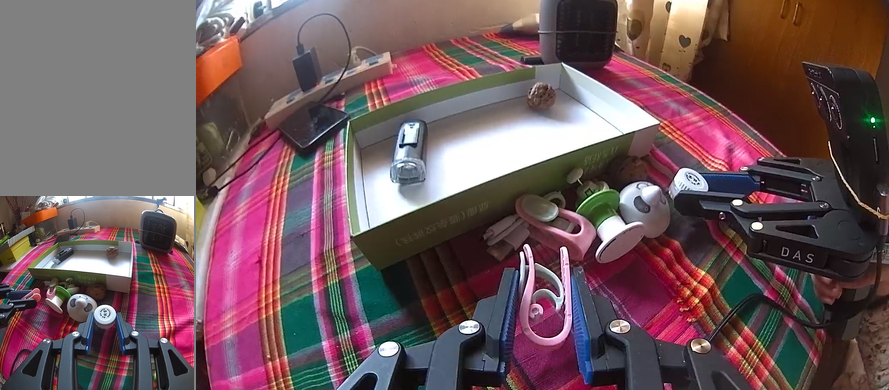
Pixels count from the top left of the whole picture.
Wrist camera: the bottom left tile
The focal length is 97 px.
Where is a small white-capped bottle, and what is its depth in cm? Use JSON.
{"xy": [104, 316], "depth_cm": 11.2}
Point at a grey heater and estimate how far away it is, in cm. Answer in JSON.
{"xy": [157, 231], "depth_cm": 21.2}
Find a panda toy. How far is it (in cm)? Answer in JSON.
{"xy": [82, 307], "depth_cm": 12.7}
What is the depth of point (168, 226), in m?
0.183
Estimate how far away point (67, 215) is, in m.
0.492
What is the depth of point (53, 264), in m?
0.241
